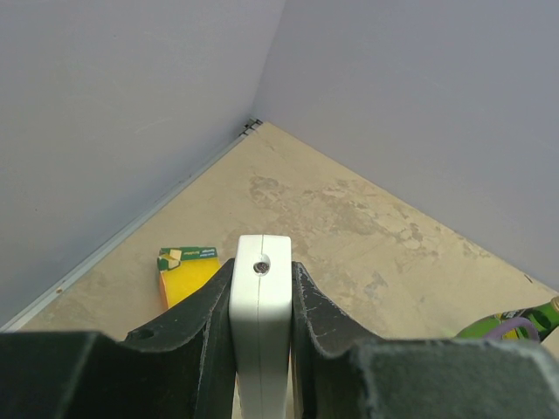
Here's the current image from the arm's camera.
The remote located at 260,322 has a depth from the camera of 10 centimetres.
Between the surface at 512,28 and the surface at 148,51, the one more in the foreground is the surface at 148,51.
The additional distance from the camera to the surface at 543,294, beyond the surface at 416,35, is 13 centimetres.
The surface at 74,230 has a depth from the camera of 42 centimetres.
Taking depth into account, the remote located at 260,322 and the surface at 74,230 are 40 centimetres apart.
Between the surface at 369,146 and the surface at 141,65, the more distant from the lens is the surface at 369,146.
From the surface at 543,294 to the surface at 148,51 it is 83 centimetres.
